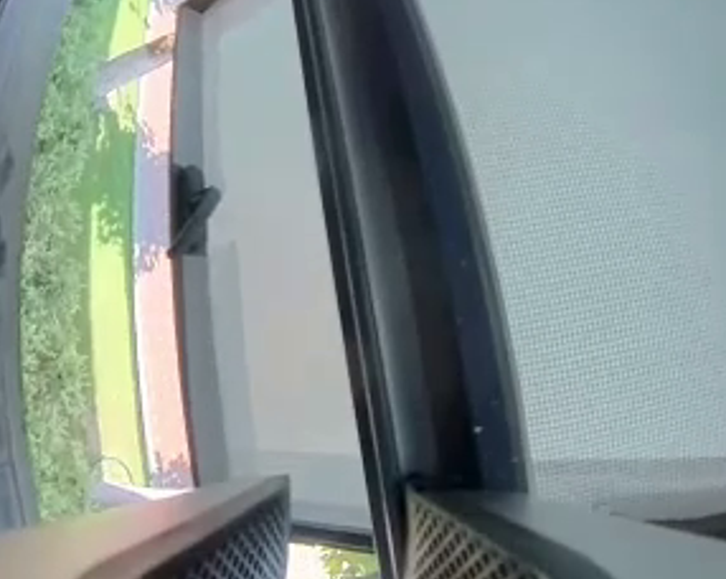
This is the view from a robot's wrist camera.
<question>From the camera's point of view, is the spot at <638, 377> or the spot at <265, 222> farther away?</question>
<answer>The spot at <265, 222></answer>
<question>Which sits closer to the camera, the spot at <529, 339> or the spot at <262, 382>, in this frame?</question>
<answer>The spot at <529, 339></answer>
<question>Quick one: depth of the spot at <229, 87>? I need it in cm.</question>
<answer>50.8 cm</answer>
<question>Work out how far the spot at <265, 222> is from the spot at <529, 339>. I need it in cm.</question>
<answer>31.6 cm</answer>
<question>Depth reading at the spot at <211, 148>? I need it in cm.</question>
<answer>51.0 cm</answer>
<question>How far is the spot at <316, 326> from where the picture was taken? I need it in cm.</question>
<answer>39.8 cm</answer>
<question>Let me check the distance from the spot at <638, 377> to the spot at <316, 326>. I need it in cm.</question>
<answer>29.8 cm</answer>
